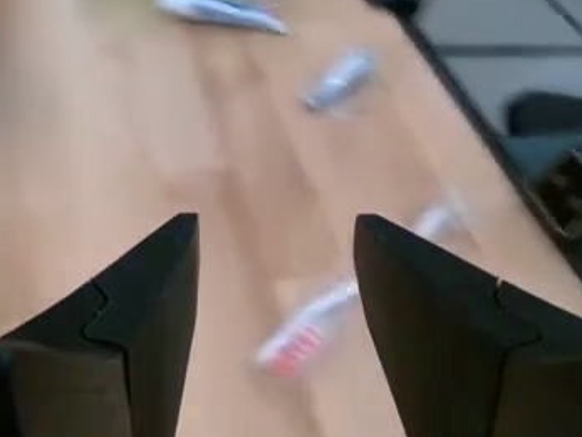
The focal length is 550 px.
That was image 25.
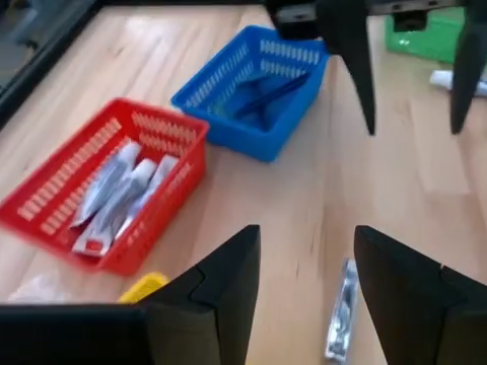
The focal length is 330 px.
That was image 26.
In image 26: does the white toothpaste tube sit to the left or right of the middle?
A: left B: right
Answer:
A
